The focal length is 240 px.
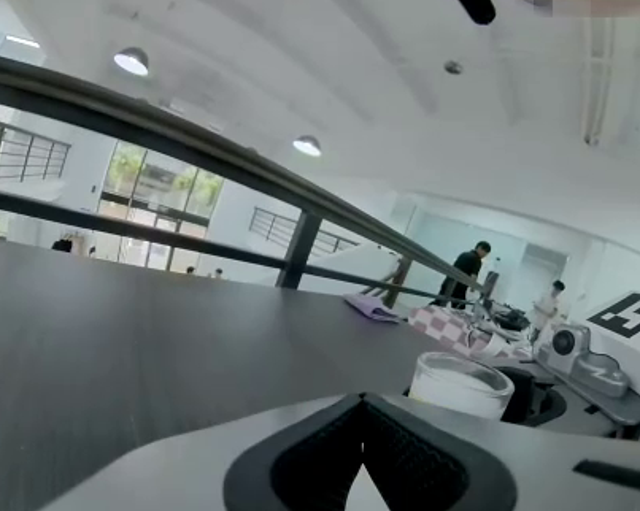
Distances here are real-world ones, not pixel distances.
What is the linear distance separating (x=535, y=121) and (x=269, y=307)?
4310mm

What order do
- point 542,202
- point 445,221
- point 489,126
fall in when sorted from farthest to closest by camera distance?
point 445,221 → point 489,126 → point 542,202

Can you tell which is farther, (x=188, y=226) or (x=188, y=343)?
(x=188, y=226)

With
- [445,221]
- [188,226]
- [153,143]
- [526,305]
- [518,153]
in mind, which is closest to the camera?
[153,143]

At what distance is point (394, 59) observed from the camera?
2919 millimetres

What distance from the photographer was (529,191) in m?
2.515

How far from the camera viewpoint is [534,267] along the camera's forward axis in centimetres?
374.2

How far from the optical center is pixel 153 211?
23.546ft

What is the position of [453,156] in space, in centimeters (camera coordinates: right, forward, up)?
(217.7, 349.1, 172.0)

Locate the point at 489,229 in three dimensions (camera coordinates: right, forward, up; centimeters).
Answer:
(361.3, 435.1, 62.1)

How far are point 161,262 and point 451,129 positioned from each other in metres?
8.971

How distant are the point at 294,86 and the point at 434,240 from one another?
4596mm

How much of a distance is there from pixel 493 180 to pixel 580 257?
2435 millimetres

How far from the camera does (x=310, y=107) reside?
4.972m

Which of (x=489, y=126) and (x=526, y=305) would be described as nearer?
(x=489, y=126)

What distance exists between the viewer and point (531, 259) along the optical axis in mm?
3821

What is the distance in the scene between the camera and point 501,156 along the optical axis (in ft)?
9.462

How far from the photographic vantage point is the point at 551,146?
230.1 centimetres

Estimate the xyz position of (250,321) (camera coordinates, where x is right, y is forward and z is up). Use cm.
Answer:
(-10.9, 36.1, -10.0)

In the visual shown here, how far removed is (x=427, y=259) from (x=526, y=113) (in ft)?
11.079

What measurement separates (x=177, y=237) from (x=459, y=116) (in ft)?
15.112

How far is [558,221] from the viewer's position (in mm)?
2170

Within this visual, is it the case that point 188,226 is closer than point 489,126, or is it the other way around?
point 489,126
